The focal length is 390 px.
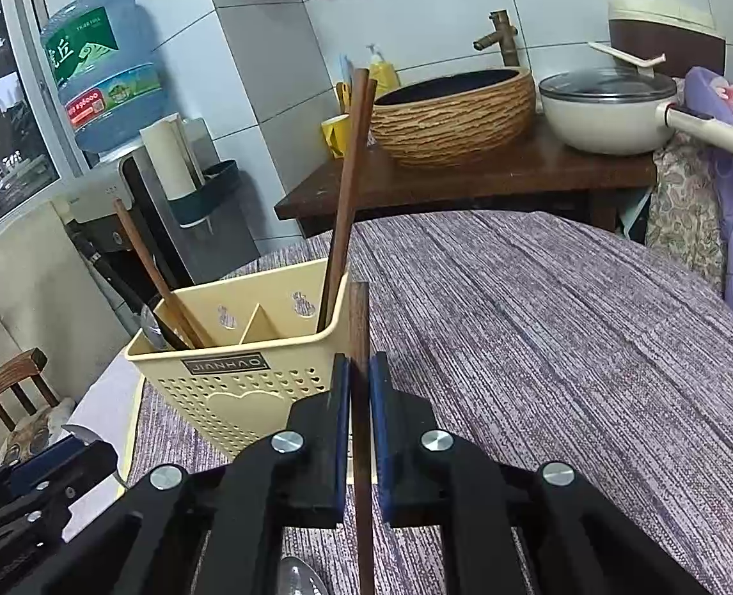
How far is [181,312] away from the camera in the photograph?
0.26 meters

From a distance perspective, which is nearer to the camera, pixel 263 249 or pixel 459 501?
pixel 459 501

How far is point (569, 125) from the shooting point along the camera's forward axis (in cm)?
57.1

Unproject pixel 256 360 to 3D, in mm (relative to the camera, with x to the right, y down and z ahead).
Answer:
(-55, 32, 192)

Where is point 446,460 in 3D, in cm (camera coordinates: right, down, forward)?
(1.7, 3.4, 7.5)

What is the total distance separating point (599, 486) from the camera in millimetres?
208

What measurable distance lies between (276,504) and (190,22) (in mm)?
983

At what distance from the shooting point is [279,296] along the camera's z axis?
252 mm

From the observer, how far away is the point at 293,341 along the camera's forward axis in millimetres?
181

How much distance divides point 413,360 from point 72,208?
3.118 ft

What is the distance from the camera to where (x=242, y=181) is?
933 millimetres

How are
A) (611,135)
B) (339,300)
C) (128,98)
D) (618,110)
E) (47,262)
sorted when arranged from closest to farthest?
(339,300) → (618,110) → (611,135) → (128,98) → (47,262)

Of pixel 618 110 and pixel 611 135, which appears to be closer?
pixel 618 110

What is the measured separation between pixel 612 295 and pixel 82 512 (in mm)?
587

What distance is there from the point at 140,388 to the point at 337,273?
0.36m

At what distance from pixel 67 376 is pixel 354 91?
3.465 feet

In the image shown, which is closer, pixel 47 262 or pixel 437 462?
pixel 437 462

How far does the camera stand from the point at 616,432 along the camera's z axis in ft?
0.77

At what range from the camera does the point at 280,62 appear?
33.93 inches

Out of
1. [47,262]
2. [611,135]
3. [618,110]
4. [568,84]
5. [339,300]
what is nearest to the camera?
[339,300]

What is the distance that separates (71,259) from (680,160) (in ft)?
4.56

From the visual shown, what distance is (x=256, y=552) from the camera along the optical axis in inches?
2.05

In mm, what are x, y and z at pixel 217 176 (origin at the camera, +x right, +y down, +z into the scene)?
(-327, -260, 786)
